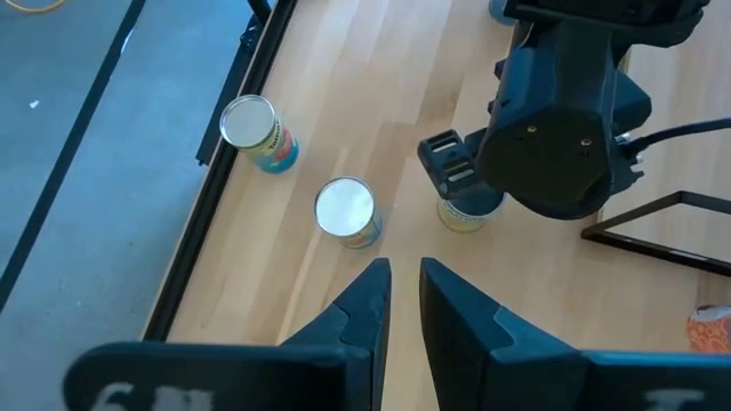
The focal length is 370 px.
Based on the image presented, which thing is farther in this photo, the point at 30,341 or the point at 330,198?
the point at 30,341

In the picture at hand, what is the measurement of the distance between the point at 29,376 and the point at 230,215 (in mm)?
1491

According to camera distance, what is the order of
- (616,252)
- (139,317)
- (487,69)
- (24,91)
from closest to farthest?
(616,252) < (487,69) < (139,317) < (24,91)

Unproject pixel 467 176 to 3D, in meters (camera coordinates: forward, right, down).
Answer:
(0.287, 0.077, -0.026)

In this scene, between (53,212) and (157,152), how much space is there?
0.500 metres

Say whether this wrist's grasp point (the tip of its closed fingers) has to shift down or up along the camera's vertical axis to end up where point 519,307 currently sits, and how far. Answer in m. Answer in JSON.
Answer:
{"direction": "down", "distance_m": 0.101}

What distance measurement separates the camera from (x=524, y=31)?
19.4 cm

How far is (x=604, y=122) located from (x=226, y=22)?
5.979 ft

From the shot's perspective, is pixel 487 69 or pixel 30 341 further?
pixel 30 341

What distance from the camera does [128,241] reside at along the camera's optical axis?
4.709ft

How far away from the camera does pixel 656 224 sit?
1.352 feet

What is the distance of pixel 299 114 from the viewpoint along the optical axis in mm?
549

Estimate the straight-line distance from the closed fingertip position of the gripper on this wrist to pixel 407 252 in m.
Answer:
0.377

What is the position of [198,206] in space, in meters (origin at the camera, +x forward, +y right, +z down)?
(0.516, -0.239, -0.005)

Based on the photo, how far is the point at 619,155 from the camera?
9.51 inches

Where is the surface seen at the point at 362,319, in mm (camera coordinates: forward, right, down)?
(67, -1, 20)

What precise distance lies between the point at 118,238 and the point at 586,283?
5.261ft

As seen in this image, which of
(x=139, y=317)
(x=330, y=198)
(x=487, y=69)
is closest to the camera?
(x=330, y=198)

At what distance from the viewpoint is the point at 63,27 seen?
174.2 cm

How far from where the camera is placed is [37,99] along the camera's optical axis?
1.661 meters

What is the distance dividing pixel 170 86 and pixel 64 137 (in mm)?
521

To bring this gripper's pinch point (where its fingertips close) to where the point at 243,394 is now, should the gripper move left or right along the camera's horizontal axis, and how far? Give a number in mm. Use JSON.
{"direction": "left", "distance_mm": 22}

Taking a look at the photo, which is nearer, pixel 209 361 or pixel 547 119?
pixel 209 361

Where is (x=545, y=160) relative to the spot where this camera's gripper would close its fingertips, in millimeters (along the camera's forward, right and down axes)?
(78, 80, -44)

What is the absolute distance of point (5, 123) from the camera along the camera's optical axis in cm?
165.2

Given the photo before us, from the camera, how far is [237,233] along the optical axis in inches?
20.30

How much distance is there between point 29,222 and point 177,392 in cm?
203.0
